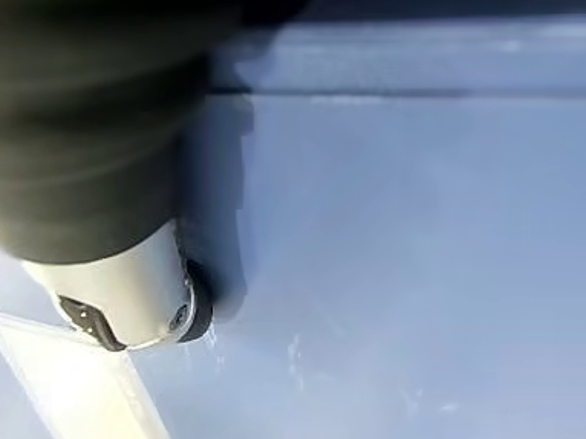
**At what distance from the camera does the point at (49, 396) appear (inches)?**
6.8 inches

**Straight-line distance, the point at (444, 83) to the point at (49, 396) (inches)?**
6.8 inches

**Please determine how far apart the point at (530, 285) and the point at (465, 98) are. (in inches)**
1.3 inches

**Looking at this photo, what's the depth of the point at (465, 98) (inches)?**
2.7 inches

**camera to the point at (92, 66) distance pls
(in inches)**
2.3 inches

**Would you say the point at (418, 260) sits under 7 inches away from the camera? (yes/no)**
yes

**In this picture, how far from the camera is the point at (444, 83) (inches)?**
2.7 inches

